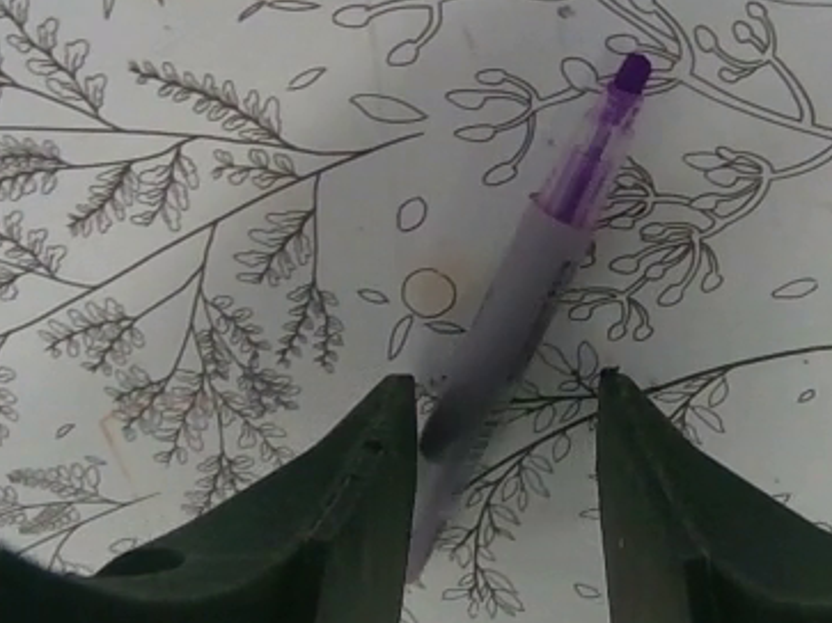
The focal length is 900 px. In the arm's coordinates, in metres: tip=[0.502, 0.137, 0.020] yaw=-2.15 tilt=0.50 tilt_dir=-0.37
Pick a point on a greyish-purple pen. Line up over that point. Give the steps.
Greyish-purple pen: pixel (493, 353)
Where the gripper would land: (510, 389)
Gap right in the picture ≈ -0.002 m
Gap up in the picture ≈ 0.007 m
Picture right, in the arm's axes = (cos(yaw), sin(yaw)) = (cos(-2.15), sin(-2.15)) = (-0.547, -0.837)
Picture up, in the arm's axes = (-sin(yaw), cos(yaw)) = (0.837, -0.547)
Move = gap right × picture right + gap up × picture up = -0.002 × (-0.547, -0.837) + 0.007 × (0.837, -0.547) = (0.007, -0.002) m
New position = tip + move = (0.502, 0.137) + (0.007, -0.002) = (0.509, 0.135) m
Length of the move = √(0.007² + (-0.002)²) = 0.007 m
Lined up before the move (within 0.02 m)? 0.007 < 0.02, so yes
